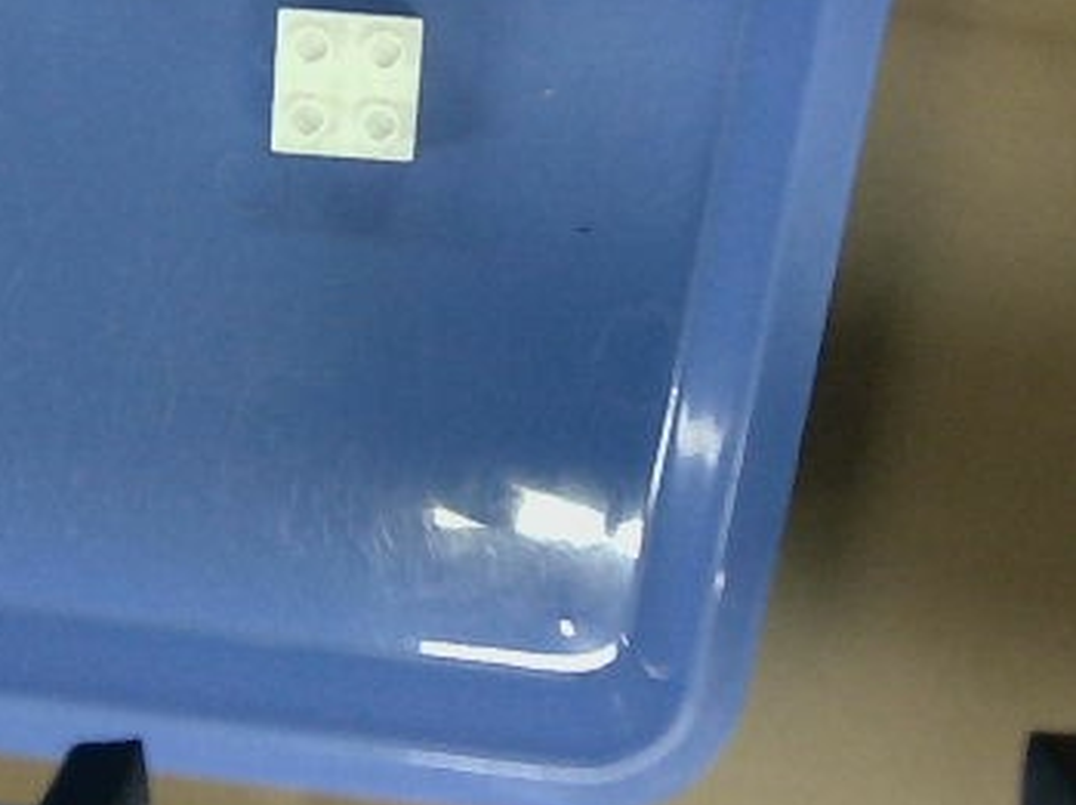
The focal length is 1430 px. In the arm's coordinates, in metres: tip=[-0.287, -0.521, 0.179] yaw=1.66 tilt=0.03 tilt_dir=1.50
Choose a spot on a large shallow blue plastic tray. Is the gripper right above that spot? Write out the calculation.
Large shallow blue plastic tray: at (44, 414)
Spot straight below the gripper: (511, 382)
Gap right in the picture ≈ -0.115 m
Gap up in the picture ≈ -0.005 m
Picture right, in the arm's axes = (cos(yaw), sin(yaw)) = (cos(1.66), sin(1.66)) = (-0.089, 0.996)
Picture up, in the arm's axes = (-sin(yaw), cos(yaw)) = (-0.996, -0.089)
Move = gap right × picture right + gap up × picture up = -0.115 × (-0.089, 0.996) + (-0.005) × (-0.996, -0.089) = (0.015, -0.114) m
Goal = tip + move = (-0.287, -0.521) + (0.015, -0.114) = (-0.272, -0.635) m
Distance to move = √(0.015² + (-0.114)²) = 0.115 m
Lined up (within 0.02 m)? 0.115 ≥ 0.02, so no
